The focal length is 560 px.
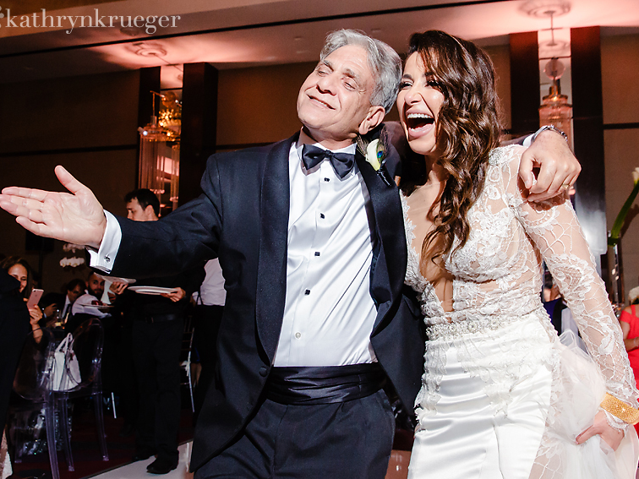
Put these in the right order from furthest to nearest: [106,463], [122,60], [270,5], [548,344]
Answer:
[122,60], [270,5], [106,463], [548,344]

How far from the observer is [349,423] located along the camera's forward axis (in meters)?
1.58

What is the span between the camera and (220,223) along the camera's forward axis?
1.58 meters

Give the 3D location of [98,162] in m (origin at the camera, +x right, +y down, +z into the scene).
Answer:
(-3.44, -1.20, 8.80)

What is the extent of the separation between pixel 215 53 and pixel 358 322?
7.04m

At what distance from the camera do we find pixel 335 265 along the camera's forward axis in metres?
1.66

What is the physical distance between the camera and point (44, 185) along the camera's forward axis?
924 cm

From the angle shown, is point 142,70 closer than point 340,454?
No

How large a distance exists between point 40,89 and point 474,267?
9.70 metres

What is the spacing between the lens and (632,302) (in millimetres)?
5626

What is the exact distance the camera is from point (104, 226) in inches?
52.4

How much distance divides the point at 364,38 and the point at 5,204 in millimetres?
1225

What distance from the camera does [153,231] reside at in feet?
4.72

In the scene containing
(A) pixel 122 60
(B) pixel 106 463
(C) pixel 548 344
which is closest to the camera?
(C) pixel 548 344

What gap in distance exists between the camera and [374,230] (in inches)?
67.6

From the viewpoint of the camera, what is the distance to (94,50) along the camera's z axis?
26.1 ft

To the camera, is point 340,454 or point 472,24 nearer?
point 340,454

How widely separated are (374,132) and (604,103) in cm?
621

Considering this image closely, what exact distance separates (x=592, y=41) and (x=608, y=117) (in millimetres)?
959

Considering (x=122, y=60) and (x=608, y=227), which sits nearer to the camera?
(x=608, y=227)

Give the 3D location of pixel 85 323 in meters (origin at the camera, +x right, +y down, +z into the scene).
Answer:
(-1.82, 0.66, 4.40)

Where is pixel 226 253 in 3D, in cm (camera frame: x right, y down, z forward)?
(-26, 4, 156)

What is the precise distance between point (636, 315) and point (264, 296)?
4413 mm
